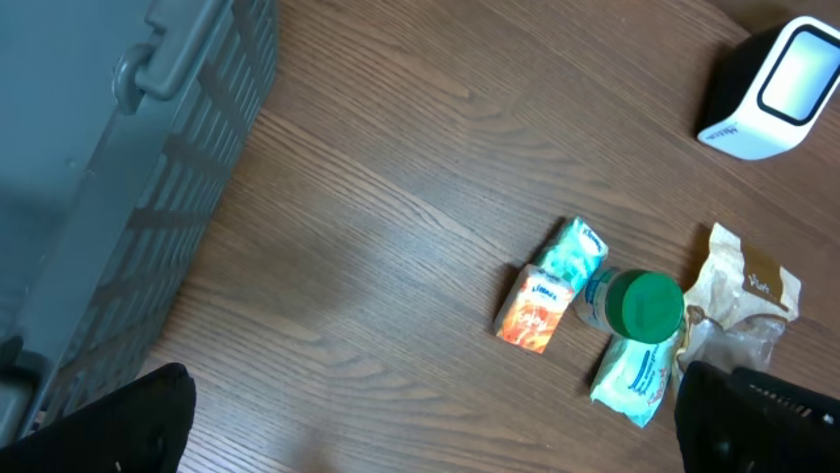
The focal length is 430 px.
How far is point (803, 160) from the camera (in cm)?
52.4
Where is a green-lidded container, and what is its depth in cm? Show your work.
Position in the image: (628, 302)
Opposite edges: (622, 337), (639, 269)
Apparent span = √((639 − 622)² + (337 − 269)²) = 70 px
Physical span ≈ 6.3 cm
Distance = focal length × physical span / apparent span = 430 × 6.3 / 70 = 38.7 cm
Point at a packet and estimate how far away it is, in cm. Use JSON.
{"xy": [742, 297], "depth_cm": 45.7}
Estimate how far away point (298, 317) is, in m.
0.400
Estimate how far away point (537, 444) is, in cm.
45.1
